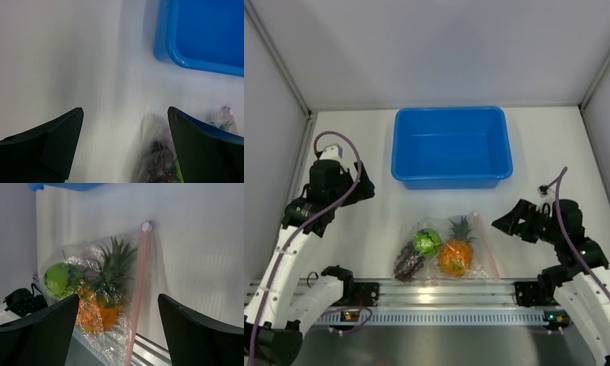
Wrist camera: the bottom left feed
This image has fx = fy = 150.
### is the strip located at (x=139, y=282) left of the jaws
no

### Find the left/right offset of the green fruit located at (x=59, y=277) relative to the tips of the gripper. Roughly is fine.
12 cm left to line up with the green fruit located at (x=59, y=277).

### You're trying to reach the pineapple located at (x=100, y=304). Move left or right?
That's left.

